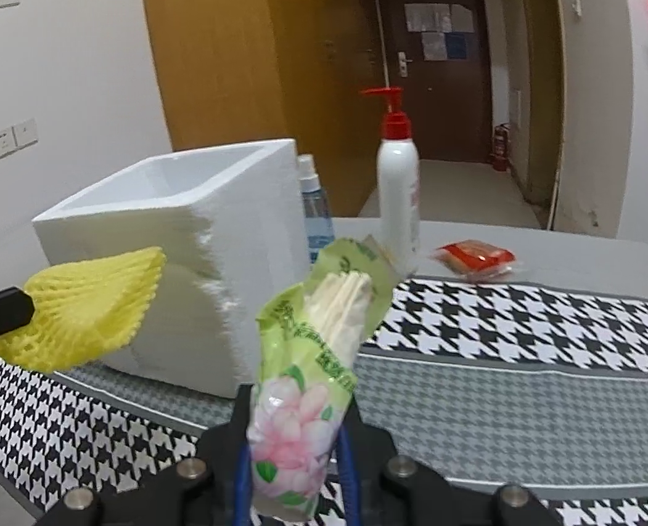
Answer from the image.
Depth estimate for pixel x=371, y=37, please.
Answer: 2.83 m.
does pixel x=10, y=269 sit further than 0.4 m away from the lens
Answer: Yes.
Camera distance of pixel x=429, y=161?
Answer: 3.70 m.
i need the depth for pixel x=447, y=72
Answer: 3.22 m.
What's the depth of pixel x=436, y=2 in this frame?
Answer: 2.88 m.
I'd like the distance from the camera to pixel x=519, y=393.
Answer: 0.25 m.
